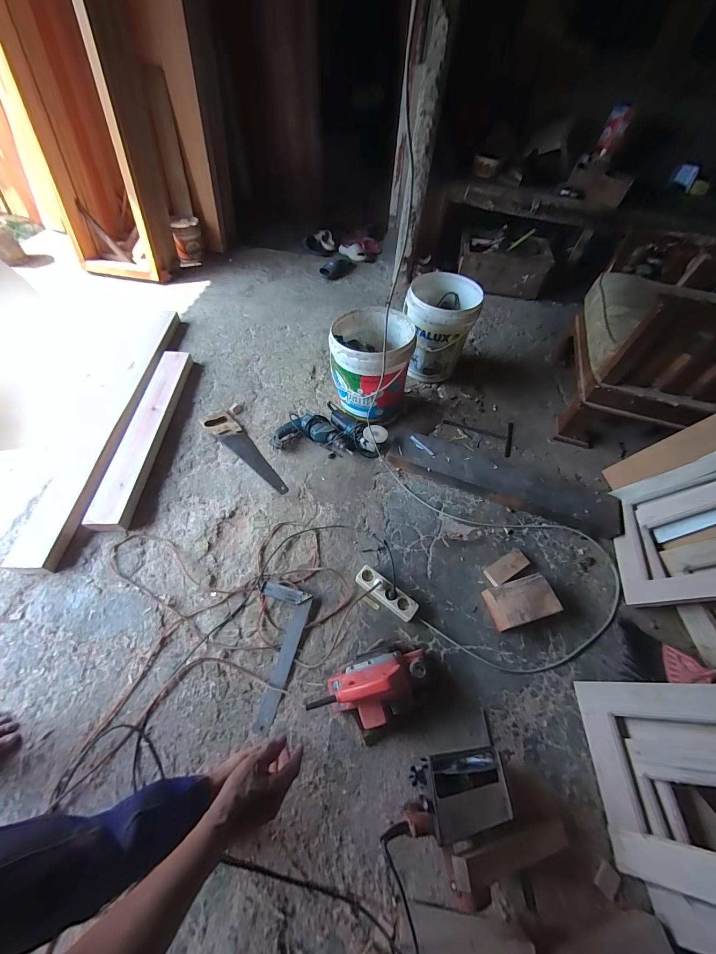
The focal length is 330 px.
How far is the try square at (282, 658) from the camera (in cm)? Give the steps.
Edges: (277, 583), (266, 734)
Actual size ≈ 42.2 cm
Apparent size = √((277 - 266)² + (734 - 583)²) = 151 px
Distance from the camera = focal length · actual size / apparent size = 330 · 42.2 / 151 = 92.2 cm
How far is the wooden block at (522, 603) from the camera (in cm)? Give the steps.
Edges: (489, 612), (553, 590)
Actual size ≈ 20.4 cm
Apparent size = √((553 - 489)² + (612 - 590)²) = 68 px
Distance from the camera = focal length · actual size / apparent size = 330 · 20.4 / 68 = 99.0 cm
